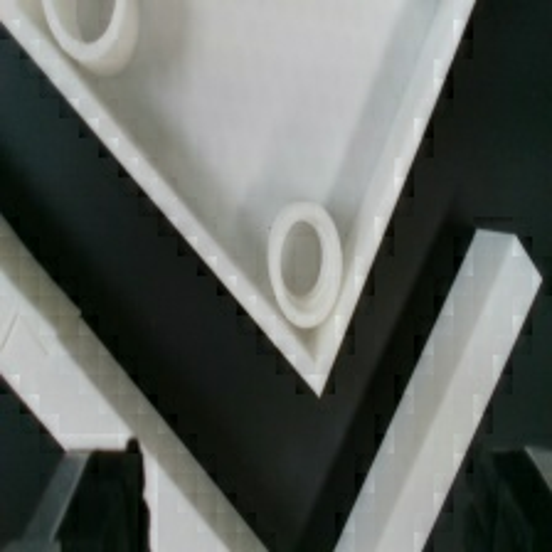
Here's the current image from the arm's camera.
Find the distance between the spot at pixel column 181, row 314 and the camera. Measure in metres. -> 0.198 metres.
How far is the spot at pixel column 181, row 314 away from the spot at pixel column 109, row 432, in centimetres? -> 4.5 centimetres.
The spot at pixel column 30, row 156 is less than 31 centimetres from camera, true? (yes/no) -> Yes.
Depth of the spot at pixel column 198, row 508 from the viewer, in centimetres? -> 19.3 centimetres.
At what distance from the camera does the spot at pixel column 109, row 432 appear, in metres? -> 0.172 metres.
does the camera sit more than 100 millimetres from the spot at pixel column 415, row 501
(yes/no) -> Yes.
